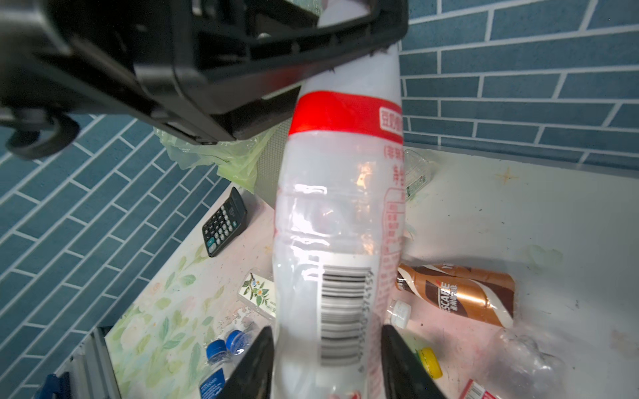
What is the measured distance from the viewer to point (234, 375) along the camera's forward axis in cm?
6.8

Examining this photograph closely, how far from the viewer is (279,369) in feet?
0.288

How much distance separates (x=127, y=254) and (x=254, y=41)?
2.448 feet

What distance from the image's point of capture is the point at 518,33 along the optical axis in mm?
288

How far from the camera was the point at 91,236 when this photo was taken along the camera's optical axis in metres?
0.529

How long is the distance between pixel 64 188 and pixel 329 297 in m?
0.686

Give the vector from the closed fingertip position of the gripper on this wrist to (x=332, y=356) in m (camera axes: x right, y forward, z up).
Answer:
(0.004, -0.011, -0.001)

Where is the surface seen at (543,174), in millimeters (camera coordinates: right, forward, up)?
(350, 361, 52)

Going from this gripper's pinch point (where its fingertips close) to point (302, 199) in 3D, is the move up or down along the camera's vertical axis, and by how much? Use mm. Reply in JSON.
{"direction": "up", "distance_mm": 54}

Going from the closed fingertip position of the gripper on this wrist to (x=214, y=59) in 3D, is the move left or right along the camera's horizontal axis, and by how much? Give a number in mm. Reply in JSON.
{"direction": "left", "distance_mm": 30}

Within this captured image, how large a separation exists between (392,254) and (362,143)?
41mm

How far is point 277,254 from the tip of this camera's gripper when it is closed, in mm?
39

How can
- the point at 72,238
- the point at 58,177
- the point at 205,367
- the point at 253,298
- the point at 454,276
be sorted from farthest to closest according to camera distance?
the point at 72,238 > the point at 58,177 > the point at 205,367 > the point at 253,298 > the point at 454,276

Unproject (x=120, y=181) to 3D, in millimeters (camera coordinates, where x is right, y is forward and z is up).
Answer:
(-495, 543, 63)

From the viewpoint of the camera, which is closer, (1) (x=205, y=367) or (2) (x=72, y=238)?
(1) (x=205, y=367)

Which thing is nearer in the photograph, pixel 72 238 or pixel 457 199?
pixel 457 199

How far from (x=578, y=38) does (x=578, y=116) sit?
107 millimetres

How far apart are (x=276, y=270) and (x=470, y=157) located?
463mm

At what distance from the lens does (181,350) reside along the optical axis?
1.467 feet

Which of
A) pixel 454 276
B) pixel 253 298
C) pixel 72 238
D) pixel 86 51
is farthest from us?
pixel 72 238

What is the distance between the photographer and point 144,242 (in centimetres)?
61.6

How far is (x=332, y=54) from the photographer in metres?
0.075

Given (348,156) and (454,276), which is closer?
(348,156)

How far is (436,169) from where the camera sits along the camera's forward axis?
441mm

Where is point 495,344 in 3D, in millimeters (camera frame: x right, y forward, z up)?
(211, 278, -157)

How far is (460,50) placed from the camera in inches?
13.25

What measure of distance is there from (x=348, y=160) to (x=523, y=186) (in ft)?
1.377
